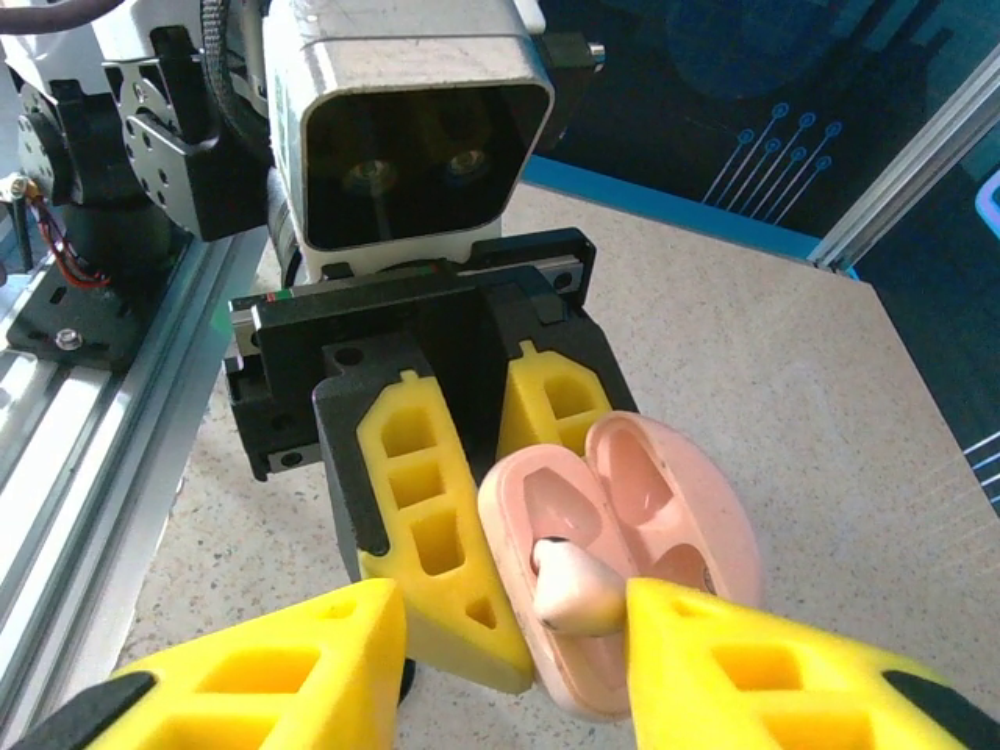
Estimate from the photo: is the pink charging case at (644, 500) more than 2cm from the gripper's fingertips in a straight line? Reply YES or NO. YES.
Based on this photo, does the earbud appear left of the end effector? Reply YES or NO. NO.
